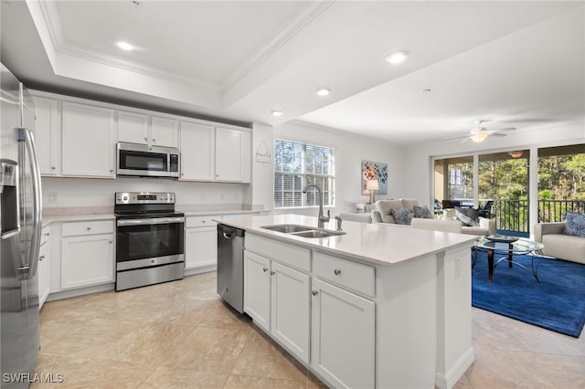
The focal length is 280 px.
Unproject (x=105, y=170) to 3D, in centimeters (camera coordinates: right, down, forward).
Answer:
(-224, -29, 330)

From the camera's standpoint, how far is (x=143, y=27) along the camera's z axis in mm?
2443

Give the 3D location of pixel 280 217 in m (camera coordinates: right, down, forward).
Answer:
(-0.14, 0.26, 3.06)

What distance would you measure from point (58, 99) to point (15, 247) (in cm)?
242

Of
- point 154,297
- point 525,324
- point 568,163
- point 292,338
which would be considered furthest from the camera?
point 568,163

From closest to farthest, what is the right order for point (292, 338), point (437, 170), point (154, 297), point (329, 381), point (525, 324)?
point (329, 381), point (292, 338), point (525, 324), point (154, 297), point (437, 170)

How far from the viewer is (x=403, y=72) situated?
2.64 m

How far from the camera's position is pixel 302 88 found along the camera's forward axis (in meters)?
3.04

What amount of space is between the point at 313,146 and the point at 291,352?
4612 mm

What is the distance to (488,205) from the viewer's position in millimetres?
6535

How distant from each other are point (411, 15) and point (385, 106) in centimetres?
281

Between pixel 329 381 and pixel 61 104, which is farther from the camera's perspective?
pixel 61 104

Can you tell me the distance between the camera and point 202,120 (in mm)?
4004

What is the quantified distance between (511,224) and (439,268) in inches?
259

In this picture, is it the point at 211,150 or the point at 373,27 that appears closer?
the point at 373,27

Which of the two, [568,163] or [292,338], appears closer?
[292,338]

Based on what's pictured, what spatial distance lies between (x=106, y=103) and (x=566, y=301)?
554 centimetres

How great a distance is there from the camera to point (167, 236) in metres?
3.48

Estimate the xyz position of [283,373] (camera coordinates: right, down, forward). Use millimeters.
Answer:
(-55, 1141, 1759)

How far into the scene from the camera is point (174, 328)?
2340 millimetres

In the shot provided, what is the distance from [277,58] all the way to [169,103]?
5.77ft

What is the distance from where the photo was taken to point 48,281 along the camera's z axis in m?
2.77

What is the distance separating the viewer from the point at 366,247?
1.50 meters
